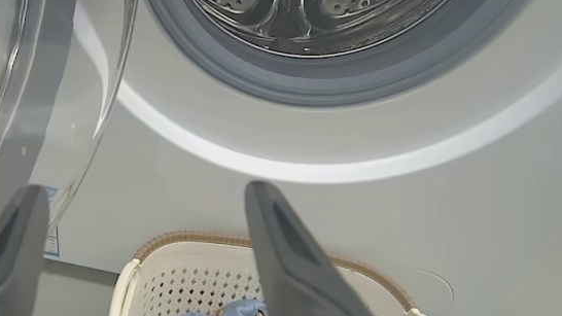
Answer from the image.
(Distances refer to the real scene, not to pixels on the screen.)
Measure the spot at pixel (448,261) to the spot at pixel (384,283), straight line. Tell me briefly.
2.9 inches or so.
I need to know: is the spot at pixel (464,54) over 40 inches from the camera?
no
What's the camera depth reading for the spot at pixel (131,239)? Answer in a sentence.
That's 22.1 inches.
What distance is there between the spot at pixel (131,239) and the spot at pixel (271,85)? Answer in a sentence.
The distance is about 9.4 inches.
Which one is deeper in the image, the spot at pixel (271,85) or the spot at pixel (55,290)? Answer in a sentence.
That's the spot at pixel (55,290).
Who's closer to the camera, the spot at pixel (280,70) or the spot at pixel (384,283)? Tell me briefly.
The spot at pixel (280,70), by the look of it.
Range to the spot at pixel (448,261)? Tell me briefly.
Around 22.8 inches.
